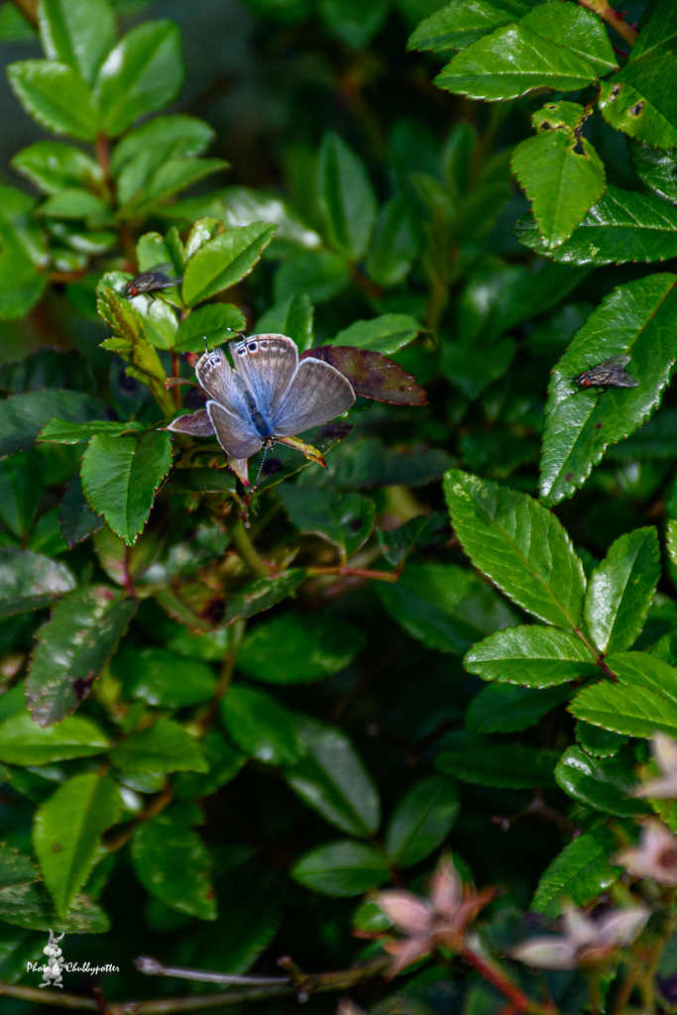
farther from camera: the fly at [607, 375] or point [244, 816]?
point [244, 816]

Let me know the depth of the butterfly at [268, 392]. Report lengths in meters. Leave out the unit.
0.194

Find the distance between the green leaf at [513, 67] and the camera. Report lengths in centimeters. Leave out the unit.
19.1

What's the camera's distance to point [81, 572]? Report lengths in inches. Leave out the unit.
8.7

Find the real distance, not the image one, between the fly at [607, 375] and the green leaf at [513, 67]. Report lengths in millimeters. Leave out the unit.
53

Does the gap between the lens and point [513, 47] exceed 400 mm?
No

